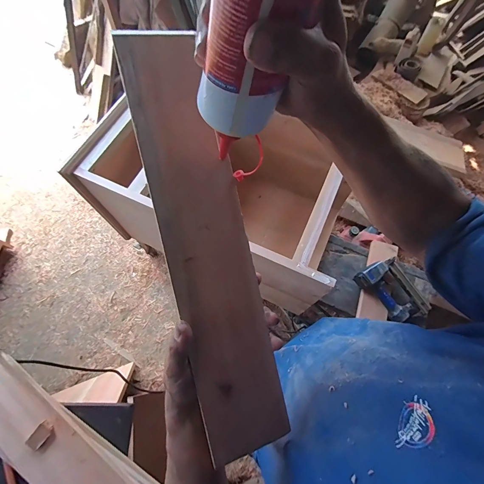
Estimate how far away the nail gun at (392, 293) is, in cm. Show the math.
Opposite edges: (369, 265), (408, 320)
Actual size ≈ 22.7 cm
Size in pixels = √((408 − 369)² + (320 − 265)²) = 67 px
Focal length ≈ 280 px
Distance from the camera = focal length × actual size / size in pixels = 280 × 22.7 / 67 = 94.9 cm
